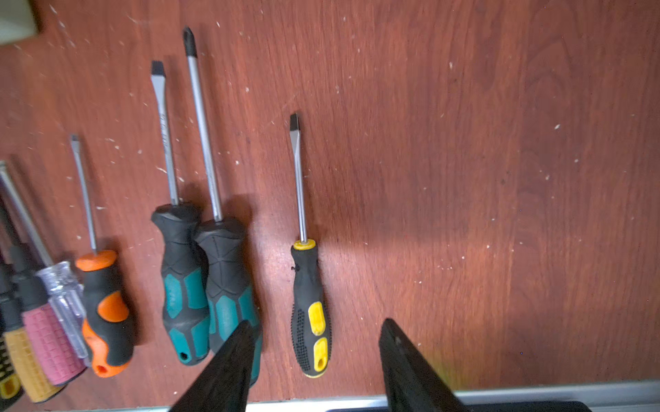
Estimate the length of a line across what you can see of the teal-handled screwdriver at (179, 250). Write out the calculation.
Physical size ≈ 17.3 cm
Edge pixels: (157, 60), (193, 364)
Apparent size = √((193 - 157)² + (364 - 60)²) = 306 px
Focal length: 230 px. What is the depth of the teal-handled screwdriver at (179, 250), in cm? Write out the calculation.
Depth = focal length · physical size / apparent size = 230 · 17.3 / 306 = 13.0 cm
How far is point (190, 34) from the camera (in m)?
0.127
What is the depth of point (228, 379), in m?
0.070
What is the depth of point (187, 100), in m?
0.143
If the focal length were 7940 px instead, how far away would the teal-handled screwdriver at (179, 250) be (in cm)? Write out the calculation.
Depth = focal length · physical size / apparent size = 7940 · 17.3 / 306 = 448.9 cm
